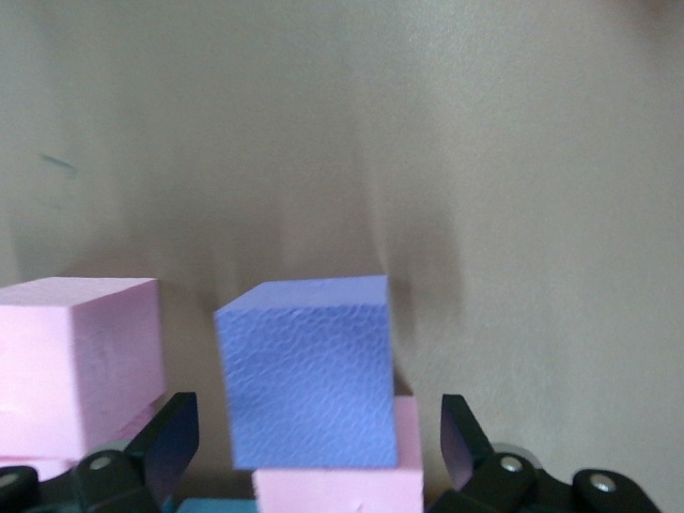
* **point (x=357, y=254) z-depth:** 20 cm
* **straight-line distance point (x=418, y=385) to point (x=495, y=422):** 4 cm
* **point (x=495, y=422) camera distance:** 20 cm
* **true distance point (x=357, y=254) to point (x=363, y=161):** 4 cm
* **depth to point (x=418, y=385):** 20 cm
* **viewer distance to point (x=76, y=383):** 16 cm
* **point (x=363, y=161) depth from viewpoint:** 19 cm
